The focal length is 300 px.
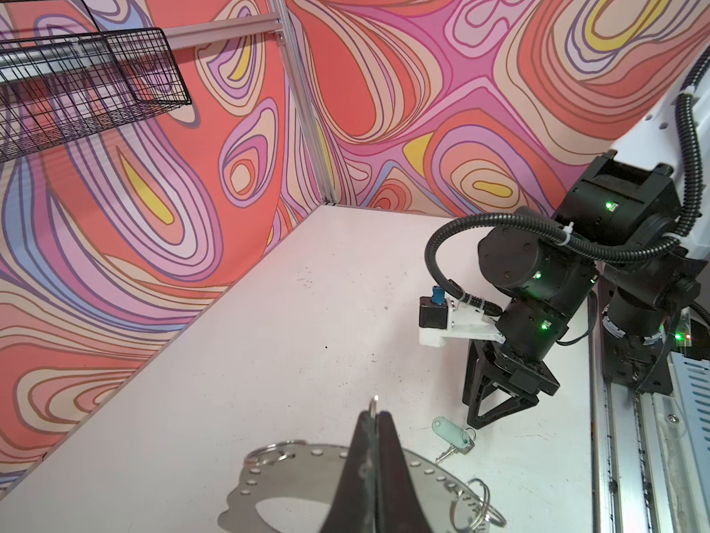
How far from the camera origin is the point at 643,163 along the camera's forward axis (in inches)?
9.79

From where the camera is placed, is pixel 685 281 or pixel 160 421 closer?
pixel 685 281

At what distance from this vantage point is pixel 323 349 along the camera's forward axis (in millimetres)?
531

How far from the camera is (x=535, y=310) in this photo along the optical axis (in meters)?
0.289

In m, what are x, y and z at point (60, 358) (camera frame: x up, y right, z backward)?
(-0.142, -0.485, -0.528)

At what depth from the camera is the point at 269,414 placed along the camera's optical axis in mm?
464

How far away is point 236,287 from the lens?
729 mm

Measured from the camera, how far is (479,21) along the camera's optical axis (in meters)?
0.548

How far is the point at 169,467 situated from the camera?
1.448 ft

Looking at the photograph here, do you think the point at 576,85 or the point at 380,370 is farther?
the point at 576,85

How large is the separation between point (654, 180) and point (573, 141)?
432 mm

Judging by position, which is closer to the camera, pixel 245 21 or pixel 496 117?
pixel 496 117

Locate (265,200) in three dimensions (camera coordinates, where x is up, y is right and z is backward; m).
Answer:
(0.168, -0.239, -0.825)

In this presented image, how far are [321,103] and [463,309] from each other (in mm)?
726

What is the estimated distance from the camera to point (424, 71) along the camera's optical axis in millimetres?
649

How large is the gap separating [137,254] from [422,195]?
2.214ft

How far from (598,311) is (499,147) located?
0.386 metres

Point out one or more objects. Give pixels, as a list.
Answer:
- keyring [285,443]
